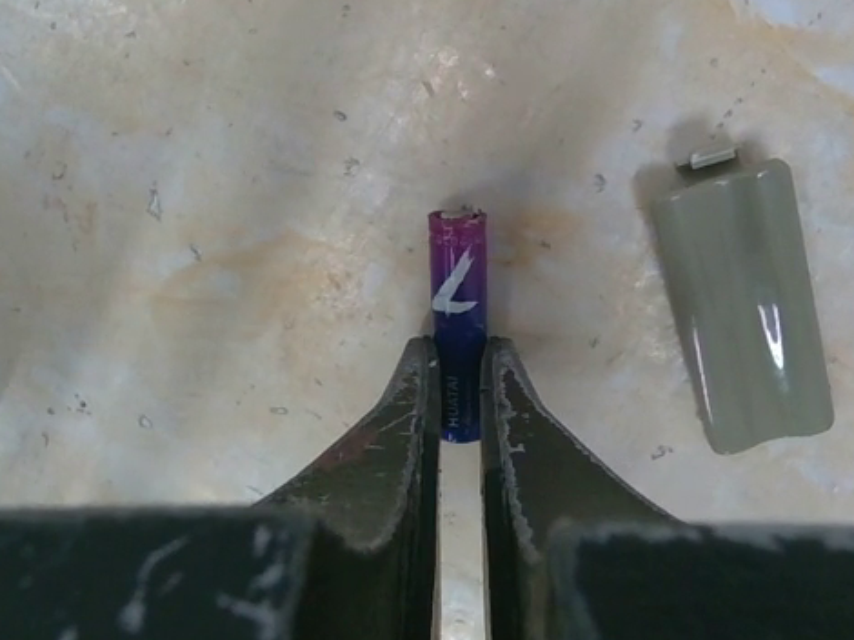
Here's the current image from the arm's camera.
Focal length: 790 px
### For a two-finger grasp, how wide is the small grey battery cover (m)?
0.024m

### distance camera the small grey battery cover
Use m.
0.134m

